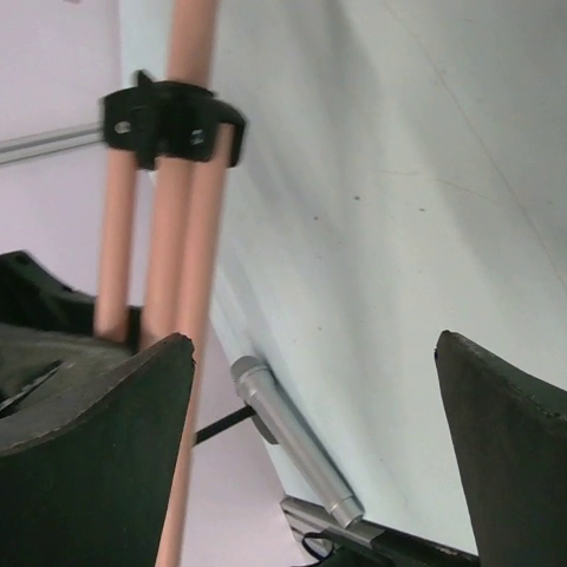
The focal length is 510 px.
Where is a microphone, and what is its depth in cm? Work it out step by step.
Position in the image: (255, 383)
Edge pixels: (238, 359), (350, 523)
Apparent size = √((350 - 238)² + (523 - 359)²) = 199 px
True size ≈ 23.1 cm
Depth = focal length · true size / apparent size = 510 · 23.1 / 199 = 59.2 cm
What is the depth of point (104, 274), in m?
0.217
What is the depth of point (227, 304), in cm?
71.3
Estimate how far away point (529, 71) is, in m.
0.189
